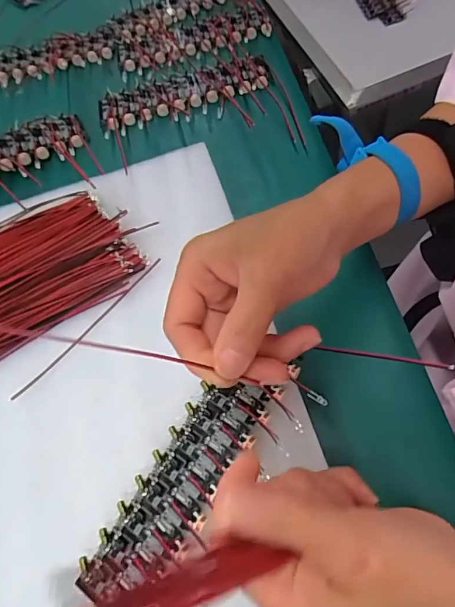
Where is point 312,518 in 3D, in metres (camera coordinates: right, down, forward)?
(0.033, 0.082, 0.173)

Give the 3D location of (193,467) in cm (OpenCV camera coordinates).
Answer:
(-1.9, 9.1, 25.3)

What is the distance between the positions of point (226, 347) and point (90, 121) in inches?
12.36

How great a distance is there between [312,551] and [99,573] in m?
0.130

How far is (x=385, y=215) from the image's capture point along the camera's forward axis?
0.241 m

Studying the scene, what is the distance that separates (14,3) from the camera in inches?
20.09

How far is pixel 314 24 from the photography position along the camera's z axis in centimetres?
88.5

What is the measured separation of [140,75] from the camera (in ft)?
1.357

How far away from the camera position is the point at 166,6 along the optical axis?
1.517ft

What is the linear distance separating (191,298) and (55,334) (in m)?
0.147

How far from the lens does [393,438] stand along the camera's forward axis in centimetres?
25.6

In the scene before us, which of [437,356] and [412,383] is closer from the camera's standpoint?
[412,383]

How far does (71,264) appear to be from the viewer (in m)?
0.315

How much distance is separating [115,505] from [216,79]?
35.5 centimetres

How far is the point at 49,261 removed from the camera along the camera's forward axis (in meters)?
0.318

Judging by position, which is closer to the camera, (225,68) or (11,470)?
(11,470)

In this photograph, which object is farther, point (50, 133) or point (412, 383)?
point (50, 133)

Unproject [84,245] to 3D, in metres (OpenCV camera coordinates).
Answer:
(-0.103, -0.043, 0.318)

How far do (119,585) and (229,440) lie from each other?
8.9cm

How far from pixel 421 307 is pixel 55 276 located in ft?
0.953

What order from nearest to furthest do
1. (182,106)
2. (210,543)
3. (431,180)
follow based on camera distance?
(210,543) → (431,180) → (182,106)

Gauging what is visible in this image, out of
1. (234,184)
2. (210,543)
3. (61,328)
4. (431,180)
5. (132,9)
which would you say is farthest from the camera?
(132,9)

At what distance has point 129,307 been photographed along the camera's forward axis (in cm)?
30.7
